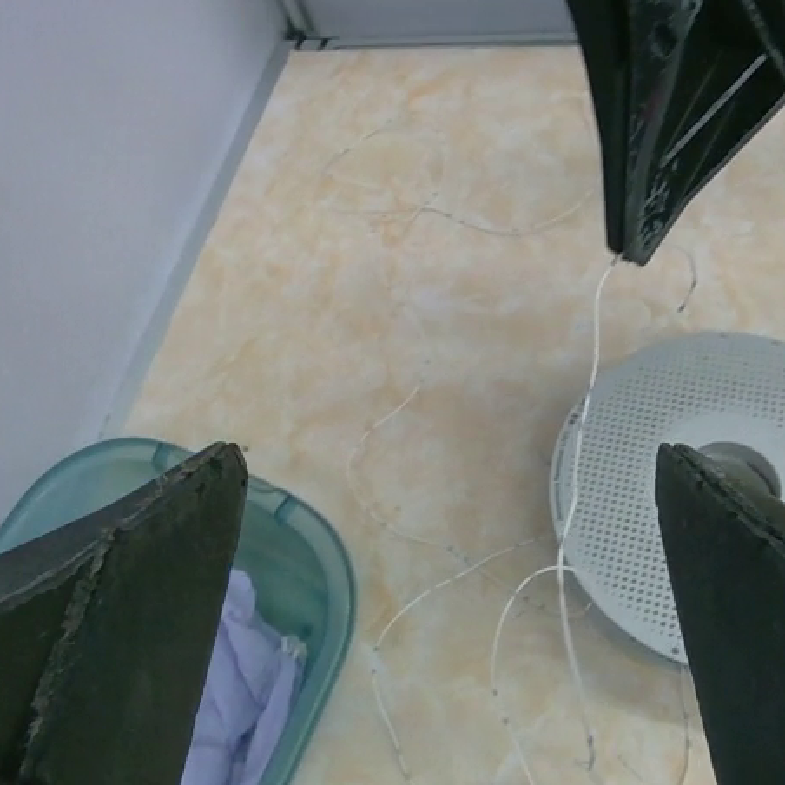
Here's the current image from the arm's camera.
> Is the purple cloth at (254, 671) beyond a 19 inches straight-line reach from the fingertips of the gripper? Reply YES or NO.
NO
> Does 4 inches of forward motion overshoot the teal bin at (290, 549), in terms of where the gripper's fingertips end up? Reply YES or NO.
NO
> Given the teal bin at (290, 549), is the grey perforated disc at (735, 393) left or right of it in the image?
right
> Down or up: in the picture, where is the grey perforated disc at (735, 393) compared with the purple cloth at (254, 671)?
up
